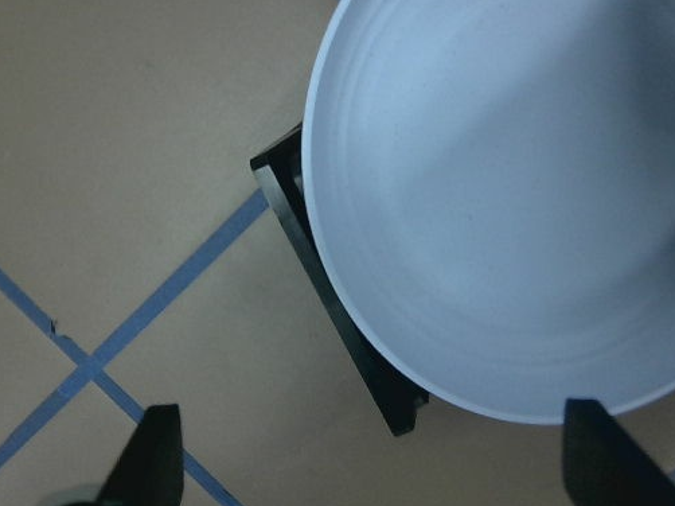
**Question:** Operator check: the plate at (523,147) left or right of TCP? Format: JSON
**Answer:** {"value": "right"}

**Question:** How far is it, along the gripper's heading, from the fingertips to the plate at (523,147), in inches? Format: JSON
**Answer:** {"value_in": 3.7}

